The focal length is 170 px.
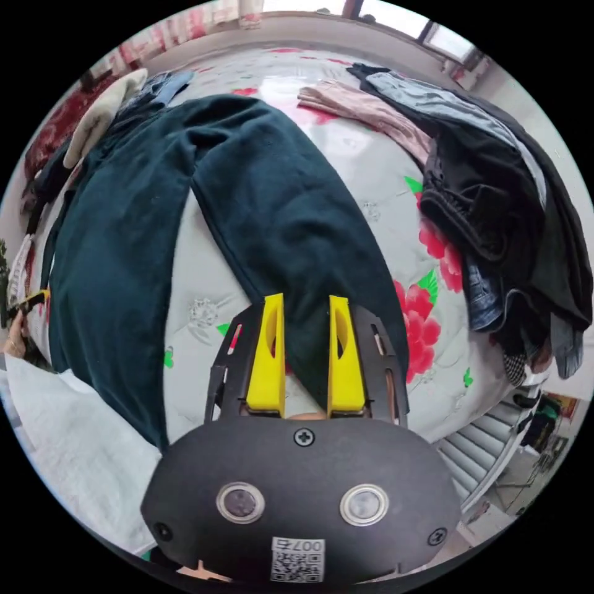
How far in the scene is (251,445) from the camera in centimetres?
4.1

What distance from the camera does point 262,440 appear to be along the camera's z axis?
43 mm

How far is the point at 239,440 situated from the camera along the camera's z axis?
0.04m

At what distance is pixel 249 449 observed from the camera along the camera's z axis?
4.0 cm
